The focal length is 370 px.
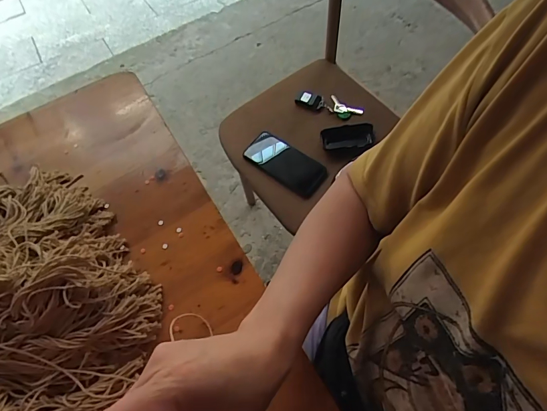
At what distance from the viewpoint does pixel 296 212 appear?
730 millimetres

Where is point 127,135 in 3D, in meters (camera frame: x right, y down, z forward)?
(-0.182, -0.087, 0.467)

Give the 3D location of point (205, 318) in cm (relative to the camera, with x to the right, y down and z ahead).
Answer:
(-6.6, 11.0, 36.3)

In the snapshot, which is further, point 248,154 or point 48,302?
point 248,154

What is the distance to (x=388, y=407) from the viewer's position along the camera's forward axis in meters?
0.332

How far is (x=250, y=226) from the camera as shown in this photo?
116.2 centimetres

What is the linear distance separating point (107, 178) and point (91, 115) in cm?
9.6

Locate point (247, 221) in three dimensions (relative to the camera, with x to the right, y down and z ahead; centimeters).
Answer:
(-8.3, 5.1, 117.1)

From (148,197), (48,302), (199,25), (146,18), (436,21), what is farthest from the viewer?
(146,18)

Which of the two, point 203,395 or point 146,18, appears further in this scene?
point 146,18

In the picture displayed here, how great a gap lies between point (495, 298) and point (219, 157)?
1.102 meters

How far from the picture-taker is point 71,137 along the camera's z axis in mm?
463

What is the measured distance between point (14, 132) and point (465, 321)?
0.522 meters

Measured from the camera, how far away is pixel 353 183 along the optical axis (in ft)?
1.199

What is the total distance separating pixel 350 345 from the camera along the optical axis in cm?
36.6

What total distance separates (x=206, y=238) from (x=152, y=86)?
1.170m

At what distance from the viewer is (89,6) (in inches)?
77.54

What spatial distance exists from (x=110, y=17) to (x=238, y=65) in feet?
2.893

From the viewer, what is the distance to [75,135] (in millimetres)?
465

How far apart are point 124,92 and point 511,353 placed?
492 mm

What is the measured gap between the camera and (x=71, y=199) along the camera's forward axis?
405 millimetres

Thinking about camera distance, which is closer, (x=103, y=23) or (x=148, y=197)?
(x=148, y=197)

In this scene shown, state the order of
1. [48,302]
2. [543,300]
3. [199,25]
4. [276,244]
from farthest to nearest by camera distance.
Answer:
1. [199,25]
2. [276,244]
3. [48,302]
4. [543,300]
